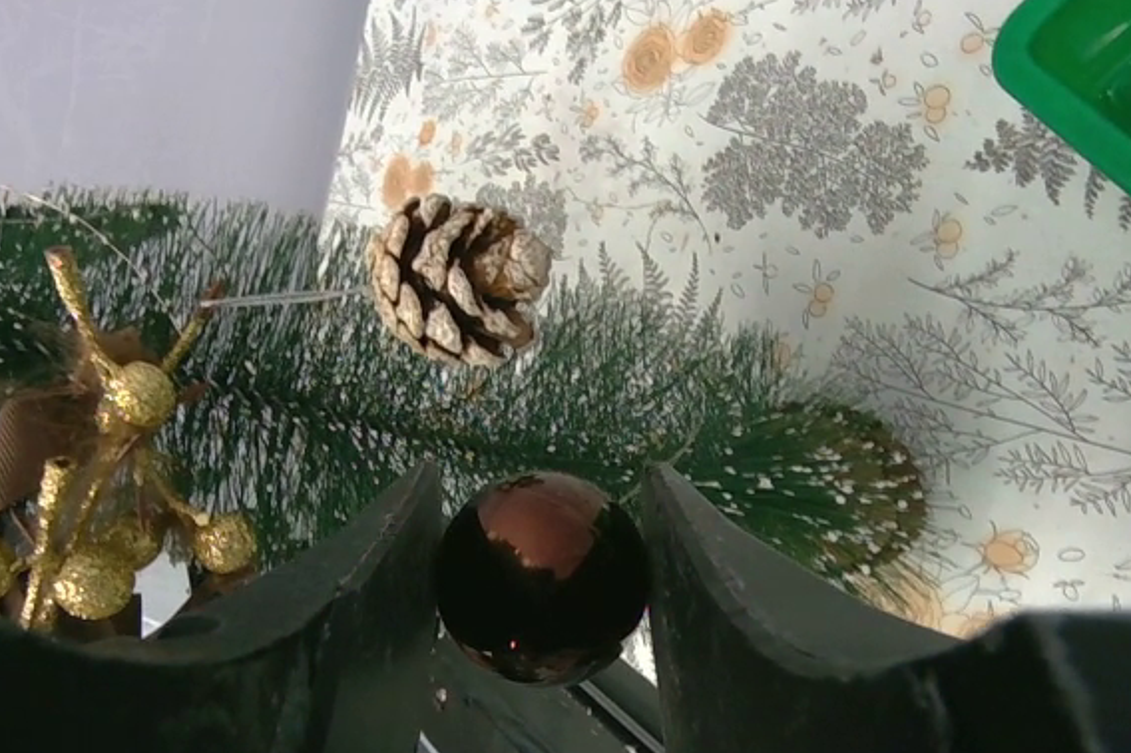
less depth (the glossy dark brown ball ornament at (542, 570) vs the pale-tipped pine cone at (456, 271)): the glossy dark brown ball ornament
the pale-tipped pine cone at (456, 271) - width: 3.8 centimeters
width (the glossy dark brown ball ornament at (542, 570)): 3.6 centimeters
the glossy dark brown ball ornament at (542, 570)–the pale-tipped pine cone at (456, 271) distance: 6.7 centimeters
